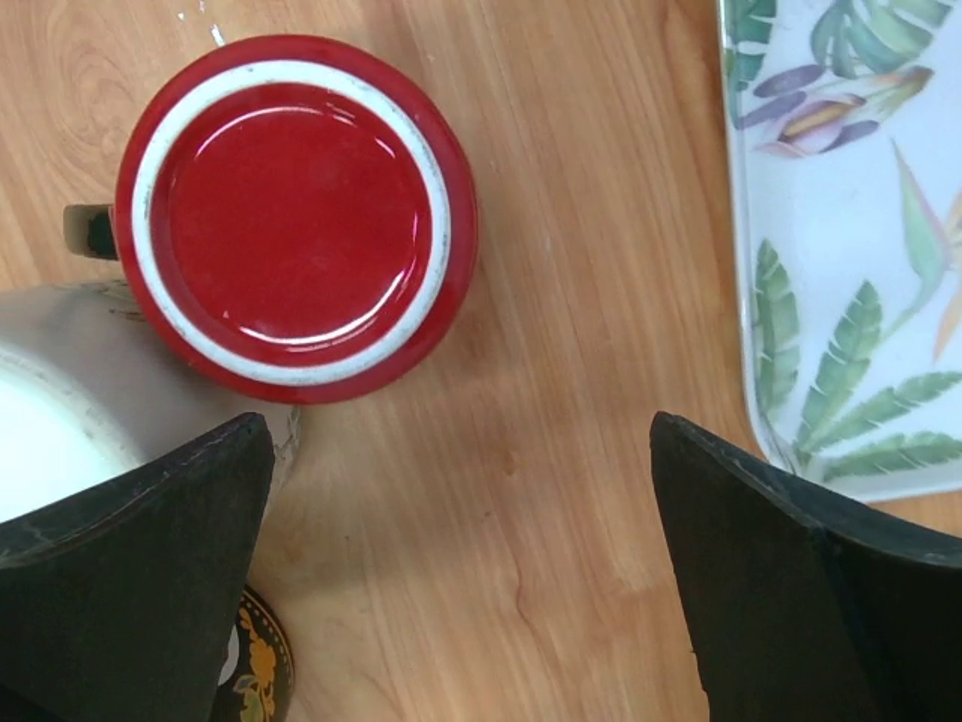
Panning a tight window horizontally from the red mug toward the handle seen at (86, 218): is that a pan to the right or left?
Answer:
left
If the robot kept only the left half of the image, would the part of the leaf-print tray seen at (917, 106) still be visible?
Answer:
no
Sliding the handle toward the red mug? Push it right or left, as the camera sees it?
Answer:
right
